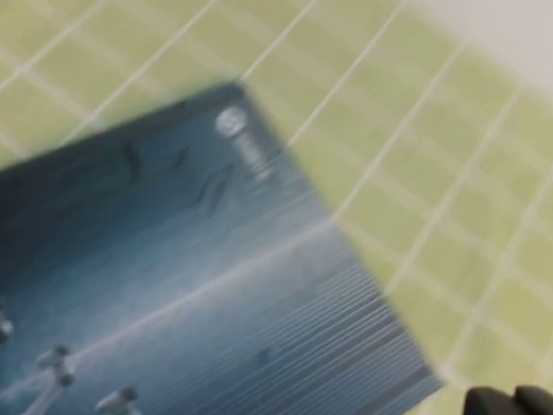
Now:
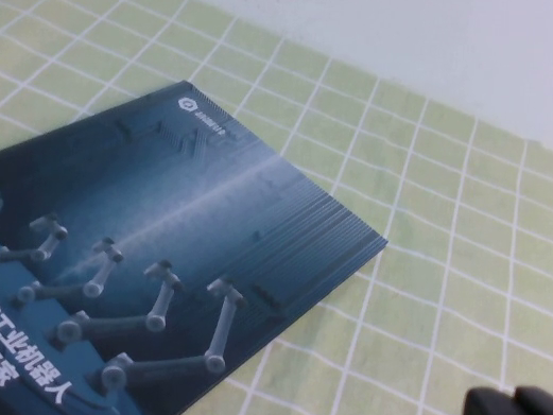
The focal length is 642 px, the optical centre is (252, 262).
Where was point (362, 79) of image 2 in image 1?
[496, 85]
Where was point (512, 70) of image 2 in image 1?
out of view
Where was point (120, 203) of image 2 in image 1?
[94, 287]
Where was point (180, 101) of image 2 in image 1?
[222, 115]
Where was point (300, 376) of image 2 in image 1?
out of view
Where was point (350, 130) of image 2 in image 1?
[451, 173]
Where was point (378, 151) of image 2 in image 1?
[482, 217]
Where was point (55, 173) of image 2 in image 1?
[20, 230]
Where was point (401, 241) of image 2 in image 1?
[471, 379]
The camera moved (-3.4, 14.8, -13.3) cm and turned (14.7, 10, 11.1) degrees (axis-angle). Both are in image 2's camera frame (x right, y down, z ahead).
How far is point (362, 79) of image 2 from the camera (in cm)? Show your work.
Same point in image 1: (496, 85)
Lens distortion: small
Without the rotation = (496, 85) rotated by (-14.7, -10, -11.1) degrees = (348, 228)
Shift in y = 228 - 79 = 149 px
Pixels from centre = 228 - 262 = -34 px
Depth = (focal length · move down - pixels from centre · move ahead) / shift = (642 · 14.8 - (-34) · (-13.3)) / 149 = (9501.6 - 452.2) / 149 = 9049.4 / 149 = 60.7 cm
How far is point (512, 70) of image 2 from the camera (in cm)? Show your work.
Same point in image 1: out of view, so can't triangulate
Estimated depth ≈ 56.8 cm
